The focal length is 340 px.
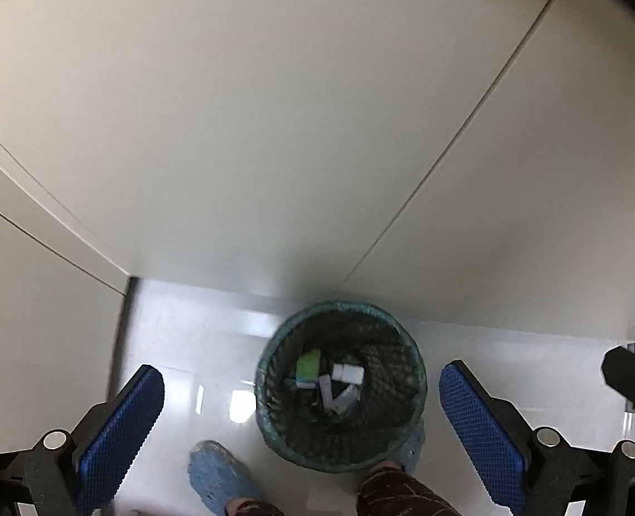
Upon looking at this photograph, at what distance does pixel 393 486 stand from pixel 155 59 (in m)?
0.668

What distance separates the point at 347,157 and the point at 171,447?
2.430 feet

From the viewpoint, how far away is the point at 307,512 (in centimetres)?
63.6

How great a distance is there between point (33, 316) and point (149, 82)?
384mm

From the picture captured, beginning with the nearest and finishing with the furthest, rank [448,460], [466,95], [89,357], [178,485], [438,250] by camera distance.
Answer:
1. [466,95]
2. [438,250]
3. [89,357]
4. [178,485]
5. [448,460]

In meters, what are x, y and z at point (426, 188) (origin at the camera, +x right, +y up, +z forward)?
(0.083, 0.053, 0.248)

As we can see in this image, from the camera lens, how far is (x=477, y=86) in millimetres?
148

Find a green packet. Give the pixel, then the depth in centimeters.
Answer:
[308,367], 67.2 centimeters

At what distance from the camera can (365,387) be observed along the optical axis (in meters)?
0.677

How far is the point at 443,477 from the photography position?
0.699 metres

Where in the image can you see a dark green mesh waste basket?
(340, 428)

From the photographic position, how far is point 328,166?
0.793 feet

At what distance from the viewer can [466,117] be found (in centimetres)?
17.1

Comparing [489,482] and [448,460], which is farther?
[448,460]

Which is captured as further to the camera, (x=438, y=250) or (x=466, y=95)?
(x=438, y=250)

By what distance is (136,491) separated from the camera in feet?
1.932

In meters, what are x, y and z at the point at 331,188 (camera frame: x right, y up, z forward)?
(0.012, 0.056, 0.270)

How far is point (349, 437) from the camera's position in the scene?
57.8 centimetres

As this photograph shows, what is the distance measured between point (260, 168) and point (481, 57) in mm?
175
